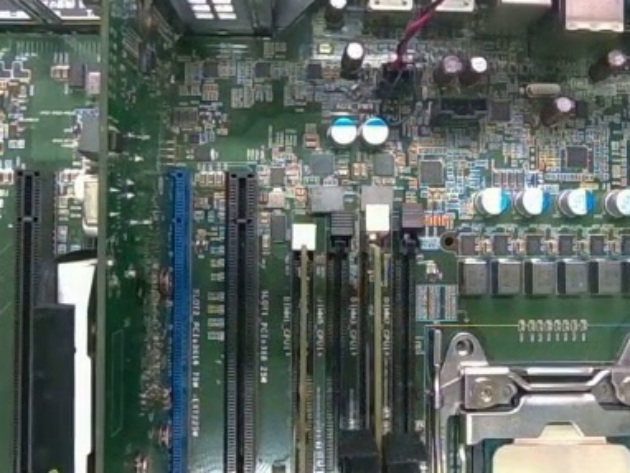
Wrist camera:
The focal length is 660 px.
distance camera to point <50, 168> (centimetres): 20
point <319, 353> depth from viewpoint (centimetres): 20
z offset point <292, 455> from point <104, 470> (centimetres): 7
